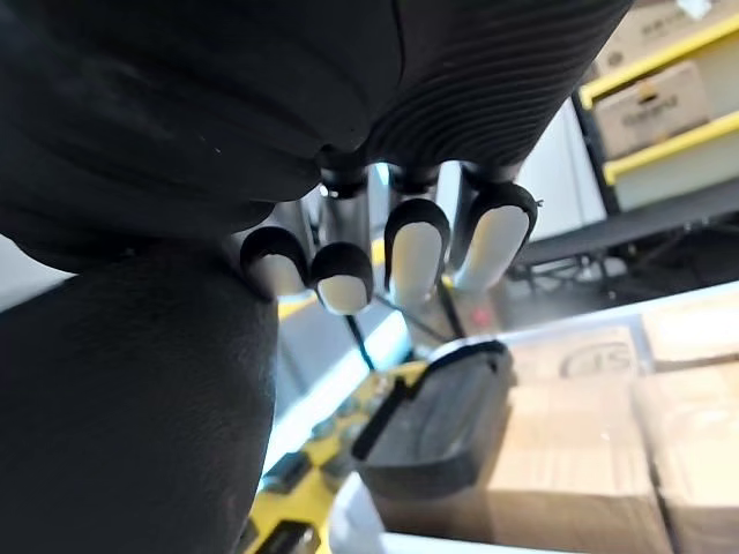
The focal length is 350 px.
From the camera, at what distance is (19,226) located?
2.94 inches

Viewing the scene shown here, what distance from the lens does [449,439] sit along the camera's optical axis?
0.991 feet

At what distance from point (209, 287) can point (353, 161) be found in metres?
0.050

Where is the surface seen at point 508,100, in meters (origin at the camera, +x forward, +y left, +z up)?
(0.070, -0.029, 0.038)

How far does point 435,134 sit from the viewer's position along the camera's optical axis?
81mm

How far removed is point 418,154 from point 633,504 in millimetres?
252

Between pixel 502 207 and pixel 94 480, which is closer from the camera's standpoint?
pixel 94 480

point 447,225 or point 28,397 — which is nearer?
point 28,397

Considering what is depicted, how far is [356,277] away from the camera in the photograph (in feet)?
0.337

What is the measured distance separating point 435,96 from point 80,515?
4.29 inches

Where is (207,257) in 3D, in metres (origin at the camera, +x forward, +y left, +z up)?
(0.091, 0.040, 0.009)

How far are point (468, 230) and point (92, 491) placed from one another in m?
0.108

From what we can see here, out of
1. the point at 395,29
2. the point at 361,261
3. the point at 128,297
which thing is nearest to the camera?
the point at 395,29

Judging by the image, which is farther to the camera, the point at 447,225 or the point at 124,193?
the point at 447,225

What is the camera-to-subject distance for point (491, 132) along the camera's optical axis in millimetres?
78

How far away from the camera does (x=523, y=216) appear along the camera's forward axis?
3.73 inches

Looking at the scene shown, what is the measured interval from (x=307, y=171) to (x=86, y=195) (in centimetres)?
4.0

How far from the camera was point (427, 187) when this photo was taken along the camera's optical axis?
0.104m

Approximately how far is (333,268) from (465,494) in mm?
256

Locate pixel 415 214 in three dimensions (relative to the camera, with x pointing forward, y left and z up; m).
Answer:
(0.098, -0.015, 0.022)

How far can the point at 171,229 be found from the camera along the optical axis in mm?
73

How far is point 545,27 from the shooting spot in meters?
0.055

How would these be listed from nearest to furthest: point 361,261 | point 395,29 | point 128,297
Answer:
point 395,29
point 128,297
point 361,261
